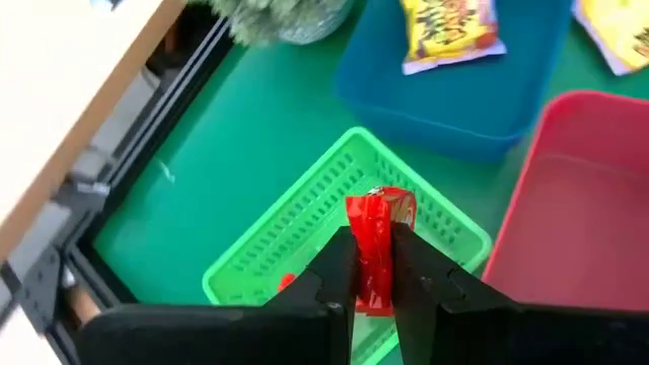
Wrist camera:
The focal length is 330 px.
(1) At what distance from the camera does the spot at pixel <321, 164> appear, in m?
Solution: The camera is separated from the spot at pixel <321, 164> by 0.22 meters.
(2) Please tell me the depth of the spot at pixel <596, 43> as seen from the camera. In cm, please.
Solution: The spot at pixel <596, 43> lies at roughly 23 centimeters from the camera.
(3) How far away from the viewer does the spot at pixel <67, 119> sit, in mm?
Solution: The spot at pixel <67, 119> sits 384 millimeters from the camera.
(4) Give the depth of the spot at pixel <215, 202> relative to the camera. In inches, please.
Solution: Looking through the camera, the spot at pixel <215, 202> is about 12 inches away.
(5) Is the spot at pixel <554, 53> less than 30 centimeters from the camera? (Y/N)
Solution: Y.
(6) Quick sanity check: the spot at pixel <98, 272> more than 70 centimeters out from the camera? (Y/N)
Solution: N.
